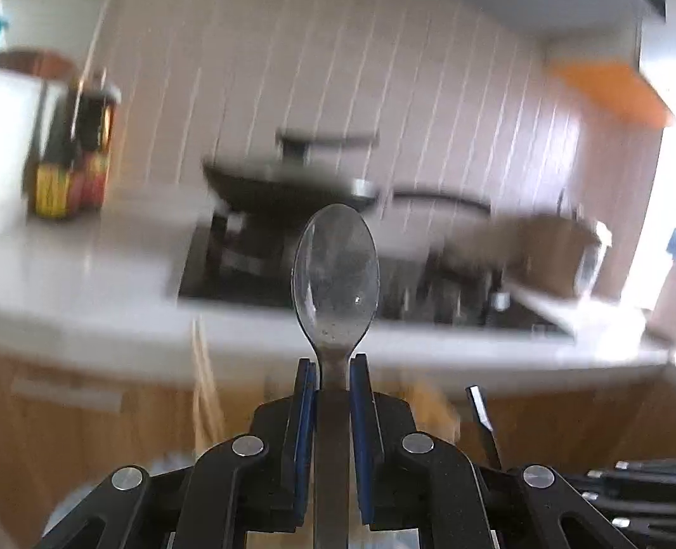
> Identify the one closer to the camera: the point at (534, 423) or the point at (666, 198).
The point at (534, 423)
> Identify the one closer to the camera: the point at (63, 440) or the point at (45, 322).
The point at (45, 322)
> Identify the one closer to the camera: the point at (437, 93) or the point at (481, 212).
The point at (481, 212)
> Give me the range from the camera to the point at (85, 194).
About 24.2 inches
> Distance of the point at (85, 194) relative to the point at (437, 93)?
About 34.2 inches
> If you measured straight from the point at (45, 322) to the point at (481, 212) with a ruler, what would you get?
About 25.3 inches
